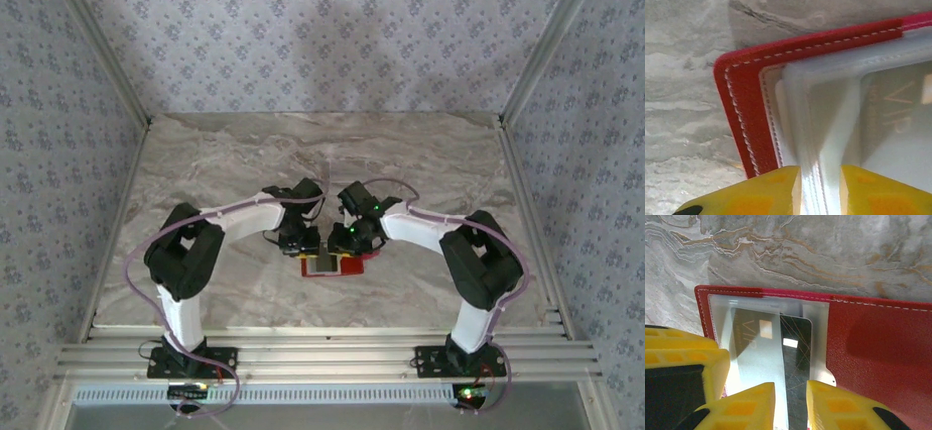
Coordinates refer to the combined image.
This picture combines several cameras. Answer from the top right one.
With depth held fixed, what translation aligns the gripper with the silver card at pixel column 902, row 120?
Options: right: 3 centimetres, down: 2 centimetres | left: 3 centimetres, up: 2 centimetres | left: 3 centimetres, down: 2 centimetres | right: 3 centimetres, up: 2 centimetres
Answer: right: 3 centimetres, up: 2 centimetres
